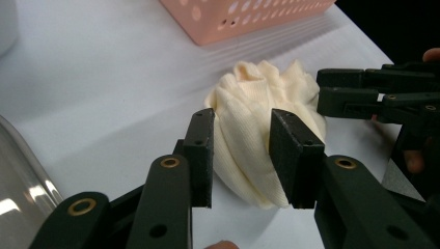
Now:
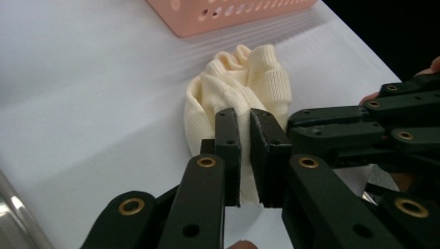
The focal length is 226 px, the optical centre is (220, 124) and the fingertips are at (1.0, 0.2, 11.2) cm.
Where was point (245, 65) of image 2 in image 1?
[264, 75]
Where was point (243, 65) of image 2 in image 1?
[262, 75]
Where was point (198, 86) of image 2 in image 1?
[214, 97]
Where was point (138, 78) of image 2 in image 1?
[160, 86]
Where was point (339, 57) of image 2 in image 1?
[352, 62]
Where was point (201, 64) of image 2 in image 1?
[219, 73]
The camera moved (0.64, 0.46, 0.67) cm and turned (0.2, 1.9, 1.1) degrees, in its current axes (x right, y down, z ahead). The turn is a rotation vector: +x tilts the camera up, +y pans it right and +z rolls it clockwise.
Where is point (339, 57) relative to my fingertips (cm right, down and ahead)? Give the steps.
In image 1: (352, 62)
Lens distortion: small
With the camera's turn undone = (352, 62) rotated by (-0.2, -1.9, -1.1) degrees = (341, 62)
Parallax in y = 62 − 57 = 5 px, too small to triangulate
Estimated depth ≈ 29.4 cm
Right of the camera ≈ 15.7 cm
Down from the camera ≈ -8.8 cm
Offset = (right, down, depth) − fingertips = (15.7, -8.8, 29.4) − (1.0, 0.2, 11.2) = (14.7, -9.0, 18.2) cm
Between the fingers? no
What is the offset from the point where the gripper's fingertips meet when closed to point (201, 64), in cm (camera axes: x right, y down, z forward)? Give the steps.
In image 1: (219, 73)
Lens distortion: small, but the parallax is too slight for a reliable depth
Estimated depth ≈ 16.7 cm
Right of the camera = (x − centre x) × depth ÷ focal length = (201 − 220) × 16.7 ÷ 226 = -1.4 cm
Down from the camera = (y − centre y) × depth ÷ focal length = (64 − 124) × 16.7 ÷ 226 = -4.4 cm
Offset = (right, down, depth) − fingertips = (-1.4, -4.4, 16.7) − (1.0, 0.2, 11.2) = (-2.4, -4.6, 5.5) cm
Between the fingers? no
